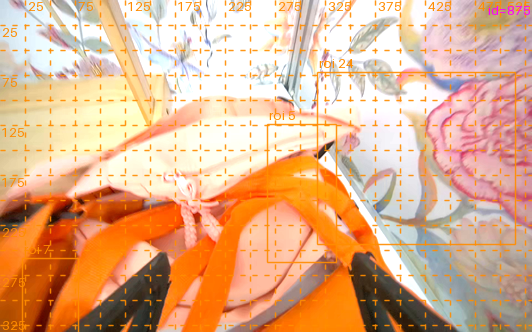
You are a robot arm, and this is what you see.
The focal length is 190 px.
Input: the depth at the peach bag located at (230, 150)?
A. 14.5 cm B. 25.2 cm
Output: B.
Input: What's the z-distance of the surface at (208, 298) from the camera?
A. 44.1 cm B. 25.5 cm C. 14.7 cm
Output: C.
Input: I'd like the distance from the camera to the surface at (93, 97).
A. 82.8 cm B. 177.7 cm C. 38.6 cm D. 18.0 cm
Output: C.
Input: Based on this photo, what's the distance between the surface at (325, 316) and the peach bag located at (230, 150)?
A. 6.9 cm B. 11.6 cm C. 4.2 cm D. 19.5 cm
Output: D.
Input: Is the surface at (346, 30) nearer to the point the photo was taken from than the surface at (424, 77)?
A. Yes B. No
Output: B.
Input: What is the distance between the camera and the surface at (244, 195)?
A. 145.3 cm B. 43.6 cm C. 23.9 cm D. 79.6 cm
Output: C.
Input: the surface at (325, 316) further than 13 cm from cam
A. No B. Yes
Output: B.
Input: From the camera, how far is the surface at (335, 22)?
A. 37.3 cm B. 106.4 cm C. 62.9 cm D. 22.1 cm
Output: A.
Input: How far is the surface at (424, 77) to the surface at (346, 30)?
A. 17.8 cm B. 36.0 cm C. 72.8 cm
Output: A.
